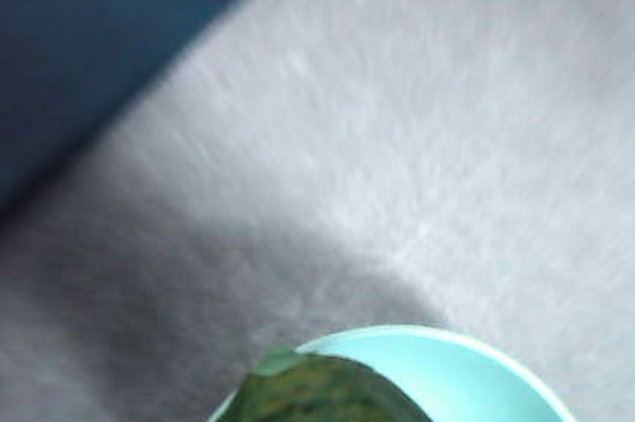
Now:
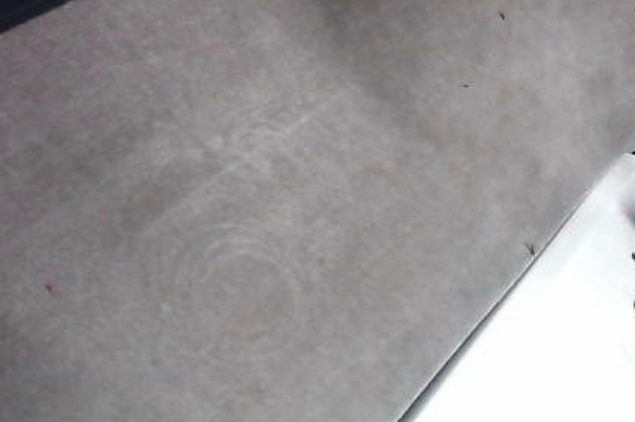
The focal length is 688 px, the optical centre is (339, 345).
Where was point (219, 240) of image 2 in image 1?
out of view
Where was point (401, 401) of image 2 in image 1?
out of view
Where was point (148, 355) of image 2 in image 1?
out of view
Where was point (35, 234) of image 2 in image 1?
out of view
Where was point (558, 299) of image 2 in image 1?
out of view
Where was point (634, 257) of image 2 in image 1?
out of view
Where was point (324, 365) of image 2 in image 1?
out of view
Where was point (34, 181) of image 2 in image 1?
out of view
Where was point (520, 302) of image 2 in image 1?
out of view
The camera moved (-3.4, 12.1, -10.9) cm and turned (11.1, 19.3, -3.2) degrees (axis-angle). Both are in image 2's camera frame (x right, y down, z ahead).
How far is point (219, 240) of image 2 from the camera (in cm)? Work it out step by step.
In image 1: out of view, so can't triangulate
Depth by eye: about 30.8 cm
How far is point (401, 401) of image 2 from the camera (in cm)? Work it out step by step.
In image 1: out of view, so can't triangulate
Depth by eye: about 34.4 cm
